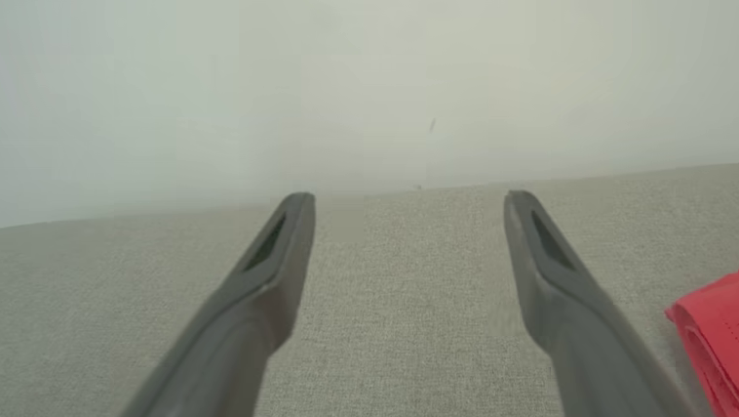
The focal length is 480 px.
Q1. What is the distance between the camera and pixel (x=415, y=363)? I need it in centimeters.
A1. 31.0cm

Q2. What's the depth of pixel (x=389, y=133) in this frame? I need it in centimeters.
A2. 61.2cm

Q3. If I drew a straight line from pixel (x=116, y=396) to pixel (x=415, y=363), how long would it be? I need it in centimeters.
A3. 19.7cm

